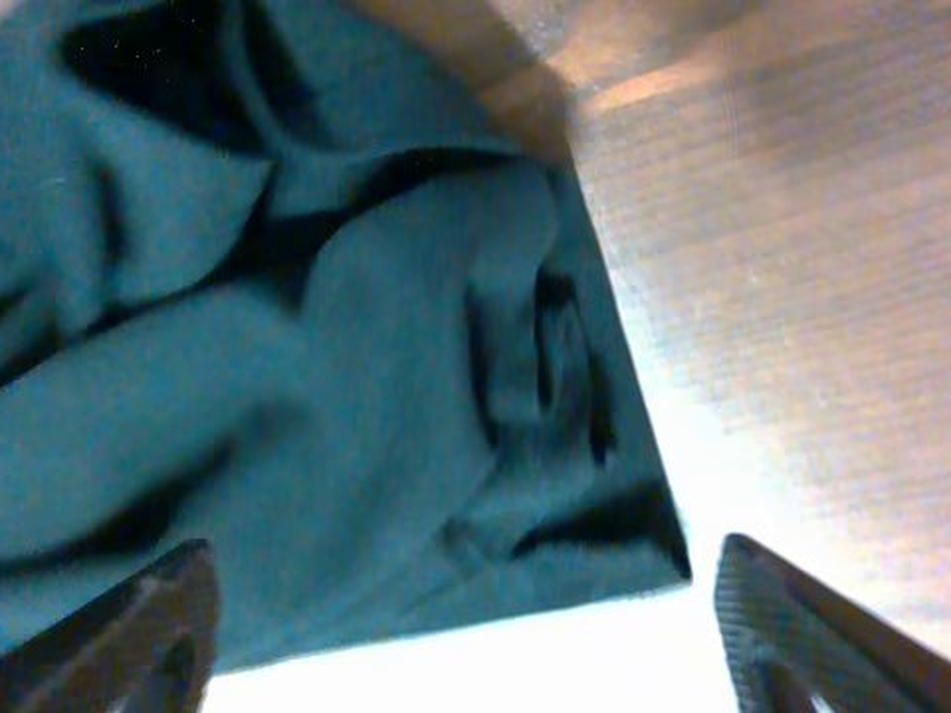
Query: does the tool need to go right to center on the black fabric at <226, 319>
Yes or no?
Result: no
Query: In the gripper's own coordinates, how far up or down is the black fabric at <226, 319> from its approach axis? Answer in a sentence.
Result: Seen from the wrist camera, the black fabric at <226, 319> sits off the gripper axis vertically, at 0.5 cm up.
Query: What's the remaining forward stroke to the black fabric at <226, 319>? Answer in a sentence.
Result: The approach depth from the fingertips to the black fabric at <226, 319> is about 9.5 cm.
